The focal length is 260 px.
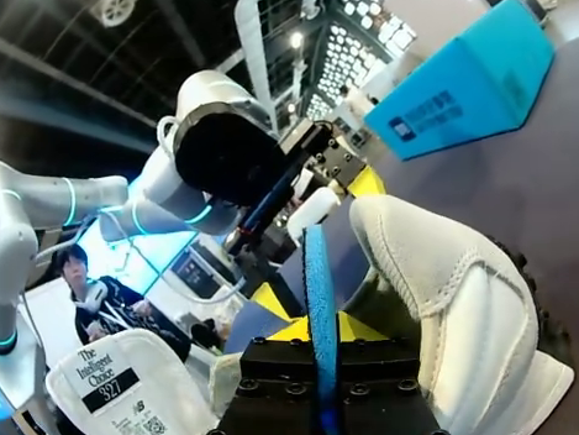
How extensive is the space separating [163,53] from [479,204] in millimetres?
5724

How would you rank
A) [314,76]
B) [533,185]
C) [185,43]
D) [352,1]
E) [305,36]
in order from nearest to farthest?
[533,185], [185,43], [352,1], [305,36], [314,76]

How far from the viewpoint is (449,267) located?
6.7 cm

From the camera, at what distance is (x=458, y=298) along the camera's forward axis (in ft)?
0.203

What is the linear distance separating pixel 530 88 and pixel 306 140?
0.336 m

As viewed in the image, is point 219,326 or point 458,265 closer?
point 458,265

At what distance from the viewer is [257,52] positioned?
534.1cm

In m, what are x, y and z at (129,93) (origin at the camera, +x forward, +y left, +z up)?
(4.198, 3.434, 2.503)

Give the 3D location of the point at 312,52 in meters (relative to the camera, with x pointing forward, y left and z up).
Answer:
(6.863, -0.542, 5.086)

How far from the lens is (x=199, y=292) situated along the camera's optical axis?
446.7 cm

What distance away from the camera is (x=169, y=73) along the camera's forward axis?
4.630 metres

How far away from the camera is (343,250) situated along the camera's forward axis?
0.459 metres

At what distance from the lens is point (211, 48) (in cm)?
476.5

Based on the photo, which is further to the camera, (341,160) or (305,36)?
(305,36)

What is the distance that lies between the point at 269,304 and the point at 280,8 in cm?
672.8

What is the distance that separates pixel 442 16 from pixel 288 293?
5757 millimetres

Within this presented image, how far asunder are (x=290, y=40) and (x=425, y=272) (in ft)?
25.092

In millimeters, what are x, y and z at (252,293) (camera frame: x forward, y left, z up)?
(185, 28, -55)

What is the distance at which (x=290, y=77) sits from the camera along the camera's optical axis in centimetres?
727.9

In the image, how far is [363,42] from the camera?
5.405 metres

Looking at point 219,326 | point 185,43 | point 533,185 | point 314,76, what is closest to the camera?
point 533,185

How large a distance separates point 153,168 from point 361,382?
0.352 meters
